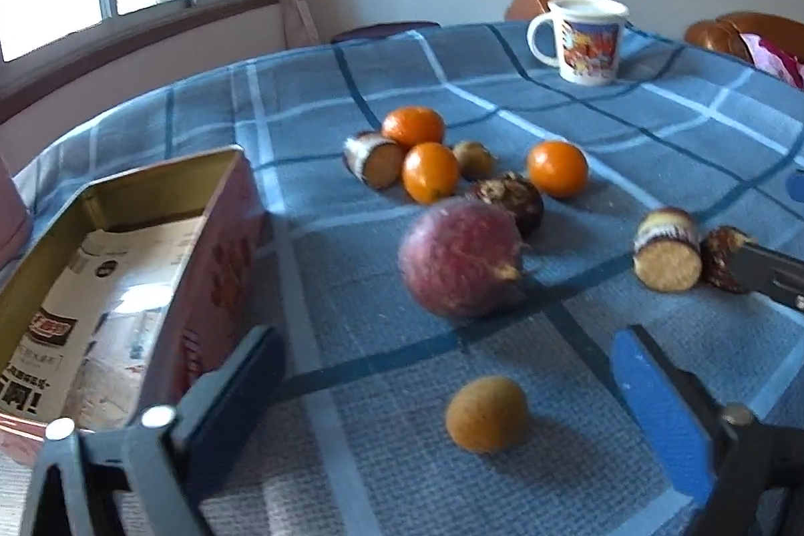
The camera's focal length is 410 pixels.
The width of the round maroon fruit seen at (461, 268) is 47mm.
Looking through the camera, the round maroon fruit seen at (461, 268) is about 147mm away.
